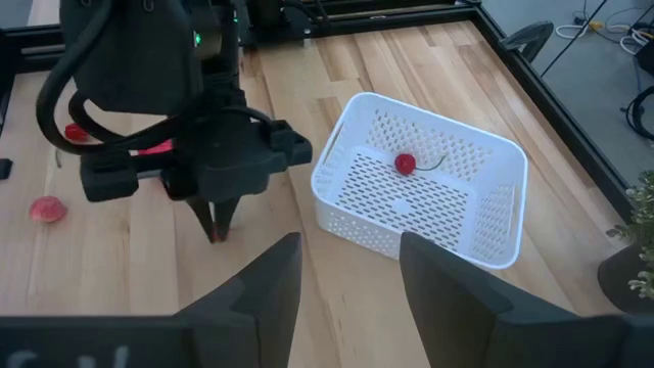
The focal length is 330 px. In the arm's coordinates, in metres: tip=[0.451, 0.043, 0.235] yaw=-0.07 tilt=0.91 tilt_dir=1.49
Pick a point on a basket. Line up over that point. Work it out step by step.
Basket: pixel (455, 203)
Going straight down, the gripper lands at: (331, 338)
Offset right in the image ~ 0.149 m
Offset up in the image ~ 0.148 m
Image right, in the arm's axes = (cos(yaw), sin(yaw)) = (cos(-0.07), sin(-0.07)) = (0.998, -0.070)
Image up, in the arm's axes = (-sin(yaw), cos(yaw)) = (0.070, 0.998)
Move = offset right * image right + offset up * image up = 0.149 * (0.998, -0.070) + 0.148 * (0.070, 0.998) = (0.159, 0.137) m
Goal = tip + move = (0.451, 0.043) + (0.159, 0.137) = (0.610, 0.180) m
Distance to move = sqrt(0.159**2 + 0.137**2) = 0.210 m
Lined up before moving (within 0.02 m)? 0.210 >= 0.02, so no
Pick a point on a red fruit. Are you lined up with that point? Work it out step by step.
Red fruit: pixel (48, 210)
Going straight down, the gripper lands at: (331, 338)
Offset right in the image ~ -0.298 m
Offset up in the image ~ 0.115 m
Image right, in the arm's axes = (cos(yaw), sin(yaw)) = (cos(-0.07), sin(-0.07)) = (0.998, -0.070)
Image up, in the arm's axes = (-sin(yaw), cos(yaw)) = (0.070, 0.998)
Move = offset right * image right + offset up * image up = -0.298 * (0.998, -0.070) + 0.115 * (0.070, 0.998) = (-0.289, 0.136) m
Goal = tip + move = (0.451, 0.043) + (-0.289, 0.136) = (0.162, 0.179) m
Distance to move = sqrt((-0.289)**2 + 0.136**2) = 0.319 m
Lined up (within 0.02 m)? 0.319 >= 0.02, so no
